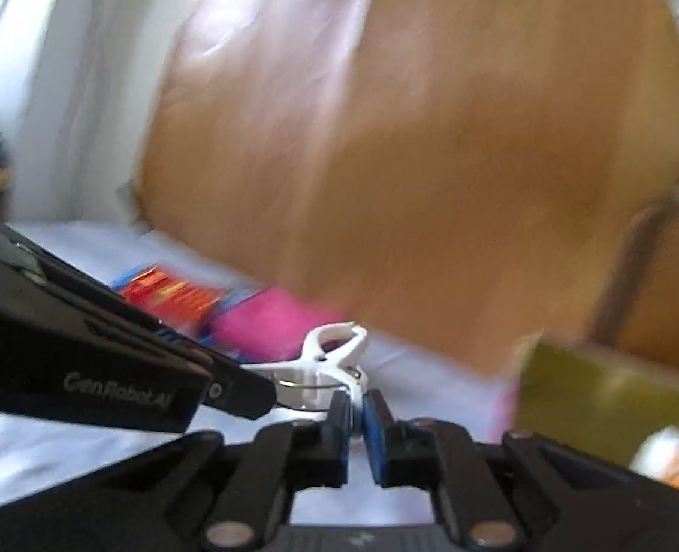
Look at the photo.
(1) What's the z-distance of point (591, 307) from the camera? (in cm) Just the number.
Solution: 42.1
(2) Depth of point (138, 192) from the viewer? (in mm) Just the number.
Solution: 678
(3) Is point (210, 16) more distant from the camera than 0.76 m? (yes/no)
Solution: no
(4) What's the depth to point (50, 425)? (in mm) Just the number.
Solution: 209
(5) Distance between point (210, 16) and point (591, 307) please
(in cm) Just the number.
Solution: 65.2
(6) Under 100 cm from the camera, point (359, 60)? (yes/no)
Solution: yes
